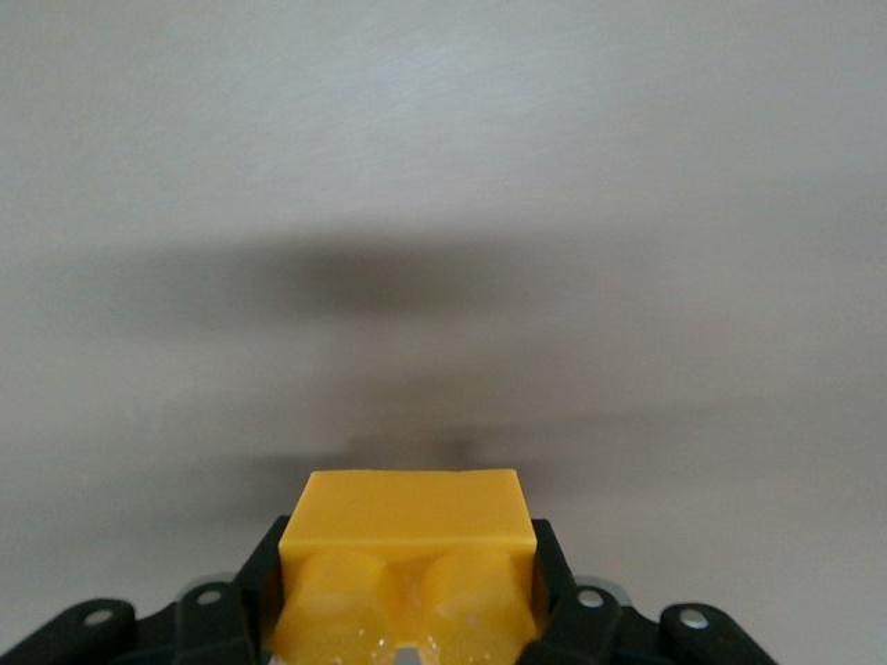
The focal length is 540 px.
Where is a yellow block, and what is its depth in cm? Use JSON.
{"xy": [398, 560], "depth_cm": 12.8}
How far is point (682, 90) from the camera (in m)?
0.17
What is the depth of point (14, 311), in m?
0.17
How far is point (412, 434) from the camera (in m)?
0.20
